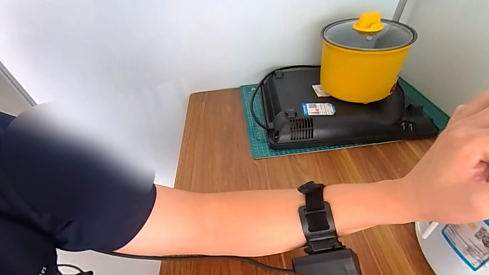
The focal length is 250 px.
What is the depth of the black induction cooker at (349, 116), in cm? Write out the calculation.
Endpoints: (266, 132), (432, 120)
Physical size ≈ 38.7 cm
Apparent size = √((432 − 266)² + (132 − 120)²) = 166 px
Distance from the camera = focal length × physical size / apparent size = 250 × 38.7 / 166 = 58.3 cm
